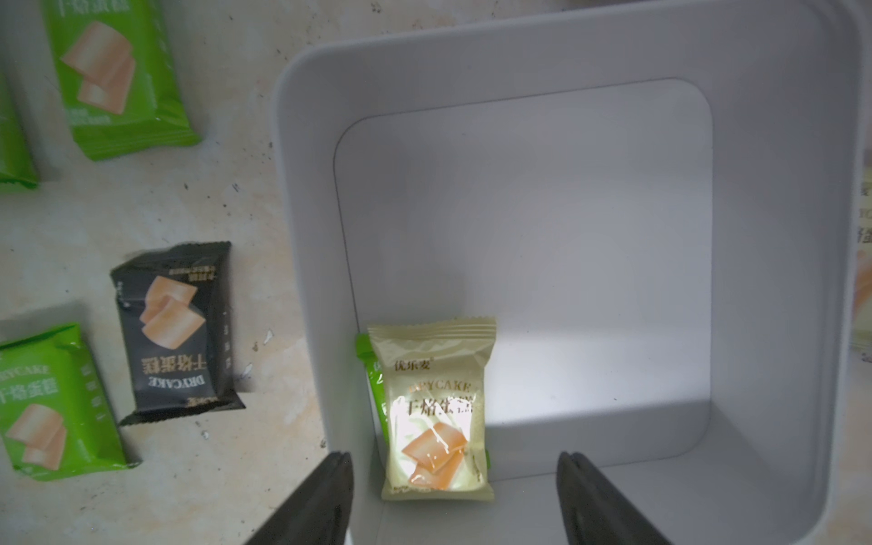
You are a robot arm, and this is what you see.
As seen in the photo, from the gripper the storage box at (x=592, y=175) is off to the right.
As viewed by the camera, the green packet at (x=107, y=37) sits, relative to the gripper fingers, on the left.
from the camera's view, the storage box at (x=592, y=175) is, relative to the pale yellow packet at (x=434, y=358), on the right.
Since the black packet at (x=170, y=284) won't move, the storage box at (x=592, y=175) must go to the left in the image to meet it.
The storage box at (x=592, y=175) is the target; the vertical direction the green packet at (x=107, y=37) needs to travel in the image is down.
